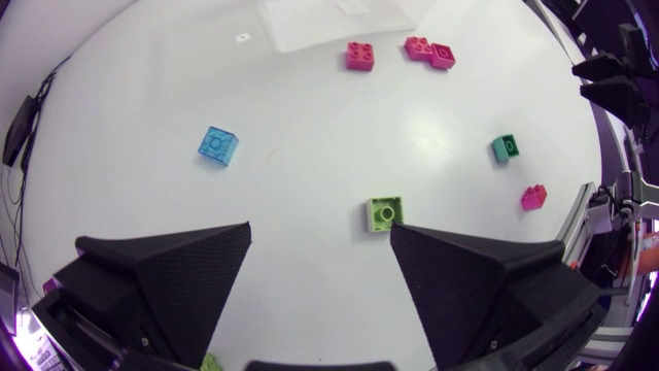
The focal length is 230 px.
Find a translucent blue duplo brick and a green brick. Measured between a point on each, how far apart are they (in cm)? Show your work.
Translucent blue duplo brick: pixel (220, 140), depth ≈ 22.3 cm
Green brick: pixel (385, 206), depth ≈ 20.8 cm
Offset in the image plane ≈ 17.4 cm
Depth offset = 22.3 - 20.8 = 1.5 cm
Straight-line distance = √(offset in the image plane² + depth offset²) = √(17.4² + 1.5²) = 17.5 cm
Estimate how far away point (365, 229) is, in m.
0.22
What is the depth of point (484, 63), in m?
0.30
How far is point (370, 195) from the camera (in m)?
0.23
